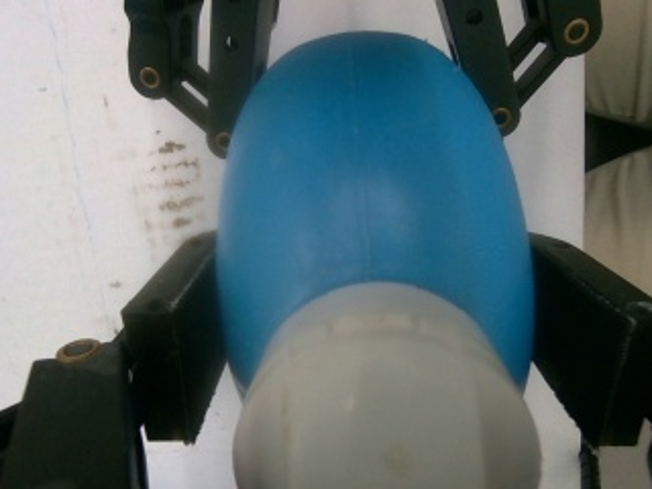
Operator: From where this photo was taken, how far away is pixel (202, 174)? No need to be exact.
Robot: 26cm
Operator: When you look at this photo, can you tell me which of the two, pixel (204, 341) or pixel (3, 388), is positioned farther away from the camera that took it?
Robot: pixel (3, 388)
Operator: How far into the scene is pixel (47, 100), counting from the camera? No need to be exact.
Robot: 26cm
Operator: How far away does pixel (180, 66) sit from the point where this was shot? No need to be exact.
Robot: 11cm
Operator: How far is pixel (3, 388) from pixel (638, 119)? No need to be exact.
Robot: 56cm
